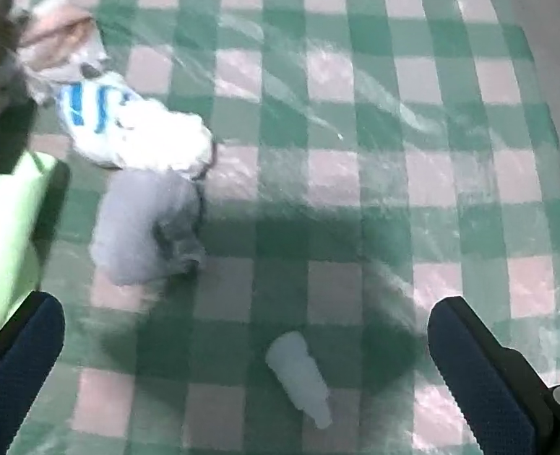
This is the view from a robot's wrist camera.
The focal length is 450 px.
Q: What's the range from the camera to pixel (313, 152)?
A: About 0.264m from the camera.
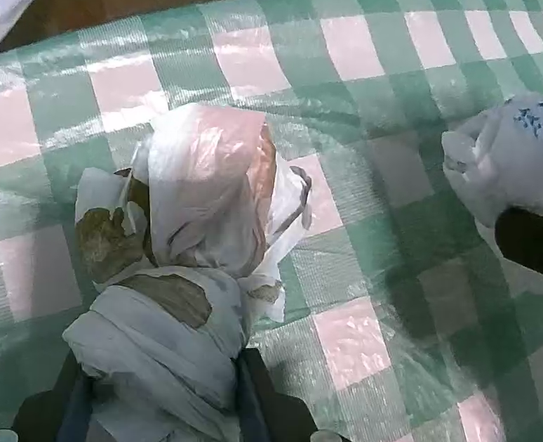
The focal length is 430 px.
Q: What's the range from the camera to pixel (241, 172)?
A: About 0.126m from the camera.
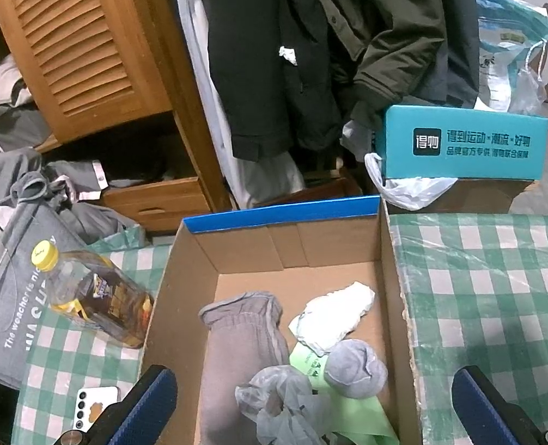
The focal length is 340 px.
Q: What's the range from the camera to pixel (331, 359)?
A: About 0.289m from the camera.
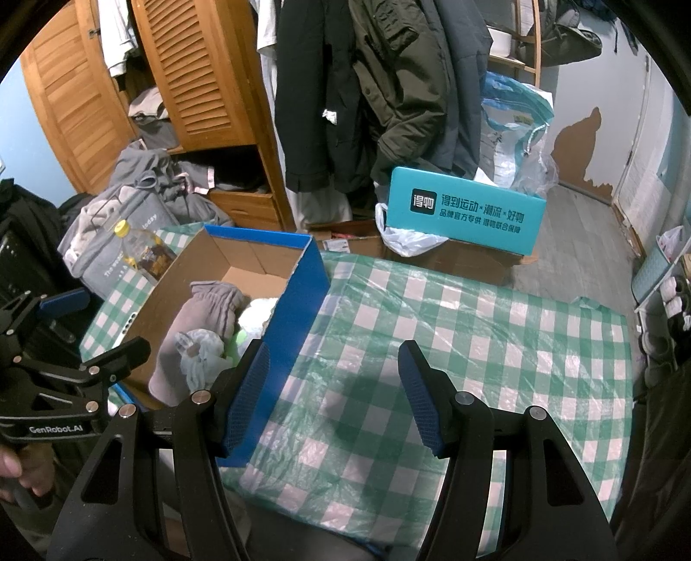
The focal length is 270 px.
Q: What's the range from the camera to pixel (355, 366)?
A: About 0.346m from the camera.
